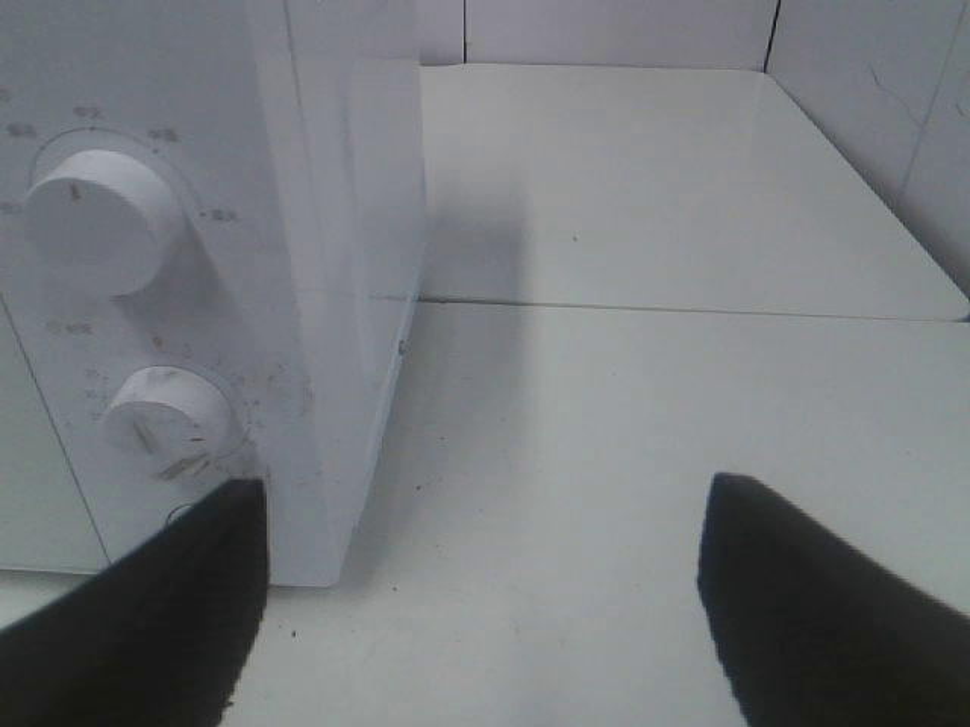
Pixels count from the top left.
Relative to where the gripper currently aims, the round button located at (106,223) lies 0.098 m left and 0.027 m up.
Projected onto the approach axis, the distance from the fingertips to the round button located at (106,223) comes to 0.100 m.
